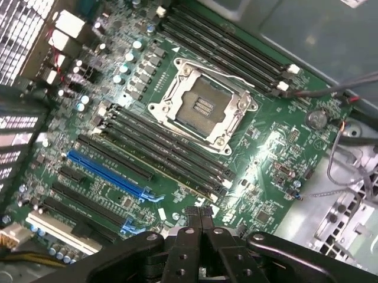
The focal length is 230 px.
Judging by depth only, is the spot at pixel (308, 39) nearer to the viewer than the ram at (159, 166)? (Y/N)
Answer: Y
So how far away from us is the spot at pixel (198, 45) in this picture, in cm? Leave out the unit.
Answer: 24.5
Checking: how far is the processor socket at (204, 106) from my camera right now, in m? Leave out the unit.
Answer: 0.251
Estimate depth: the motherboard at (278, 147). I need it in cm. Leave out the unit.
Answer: 25.7
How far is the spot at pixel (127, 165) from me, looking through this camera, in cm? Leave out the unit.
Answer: 24.8
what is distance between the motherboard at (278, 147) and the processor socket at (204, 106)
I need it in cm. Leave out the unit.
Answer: 9.4
